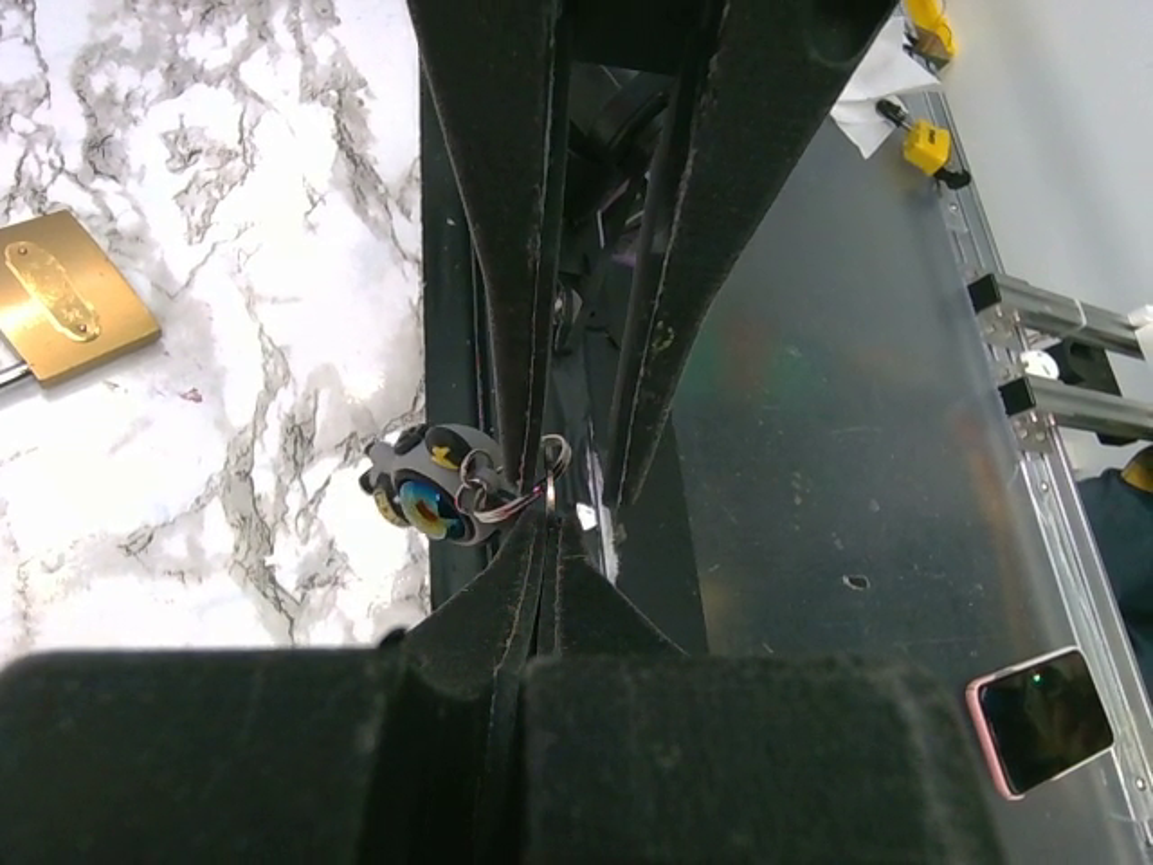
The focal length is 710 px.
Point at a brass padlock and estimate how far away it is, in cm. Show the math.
Pixel: (63, 298)
Endpoints: (22, 224), (85, 369)
Apparent size = sqrt((85 - 22)**2 + (369 - 224)**2) = 158 px
Physical size ~ 6.7 cm
Distance from the camera = focal length * physical size / apparent size = 710 * 6.7 / 158 = 30.1 cm
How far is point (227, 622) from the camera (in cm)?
29.3
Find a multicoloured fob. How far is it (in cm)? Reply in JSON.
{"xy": [435, 500], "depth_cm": 15.1}
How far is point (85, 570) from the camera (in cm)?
27.5
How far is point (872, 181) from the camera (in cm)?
67.1
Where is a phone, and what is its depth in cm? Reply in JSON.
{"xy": [1036, 723], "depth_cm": 50.8}
